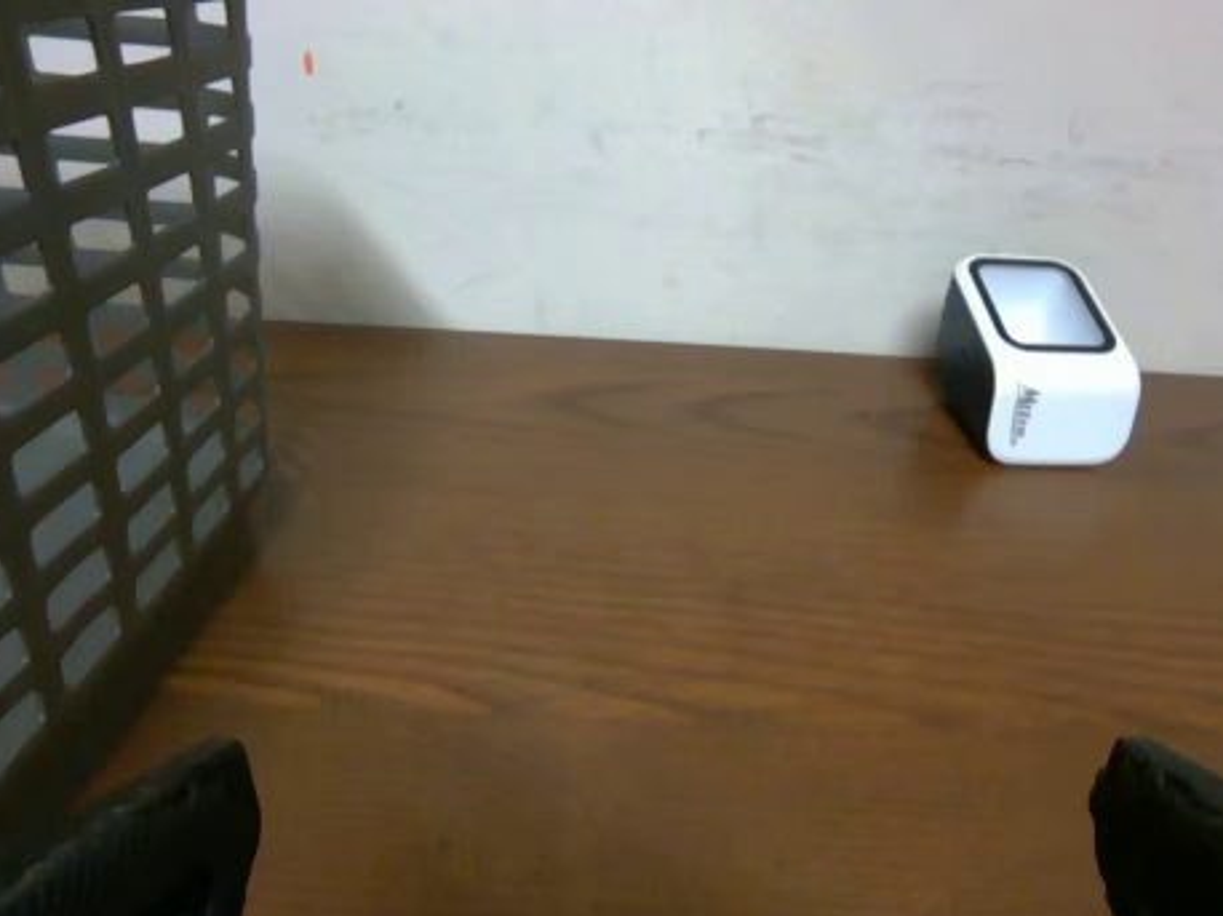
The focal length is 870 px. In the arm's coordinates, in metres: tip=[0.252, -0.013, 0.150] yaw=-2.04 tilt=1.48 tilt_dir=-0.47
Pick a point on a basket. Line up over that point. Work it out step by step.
Basket: pixel (36, 348)
Where the gripper would land: below the image
Gap right in the image ~ -0.165 m
Gap up in the image ~ 0.147 m
Image right, in the arm's axes = (cos(yaw), sin(yaw)) = (cos(-2.04), sin(-2.04)) = (-0.452, -0.892)
Image up, in the arm's axes = (-sin(yaw), cos(yaw)) = (0.892, -0.452)
Move = gap right * image right + gap up * image up = -0.165 * (-0.452, -0.892) + 0.147 * (0.892, -0.452) = (0.206, 0.081) m
Goal = tip + move = (0.252, -0.013) + (0.206, 0.081) = (0.458, 0.068) m
Distance to move = sqrt(0.206**2 + 0.081**2) = 0.221 m
Lined up to begin with (within 0.02 m)? 0.221 >= 0.02, so no
